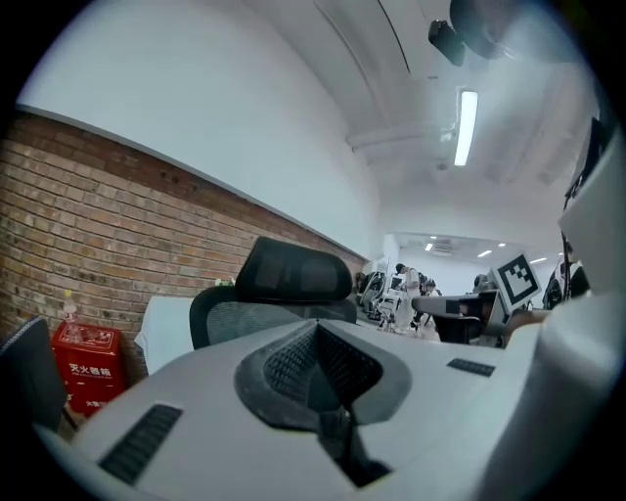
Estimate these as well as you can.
(1) Give a pixel on a chair, and its distance along the optical axis in cm. Answer "null" if you can't see it.
Solution: [292, 274], 39 cm
(2) Tell me the distance between the camera and the spot at pixel [335, 143]. Round it. Use a full sentence.
Solution: The camera sees the spot at pixel [335, 143] at a depth of 142 cm.
(3) In terms of distance to the camera, which is greater: the spot at pixel [188, 210] or the spot at pixel [424, 208]? Use a full sentence.
Solution: Given the spot at pixel [188, 210] and the spot at pixel [424, 208], the farther one from the lens is the spot at pixel [424, 208].
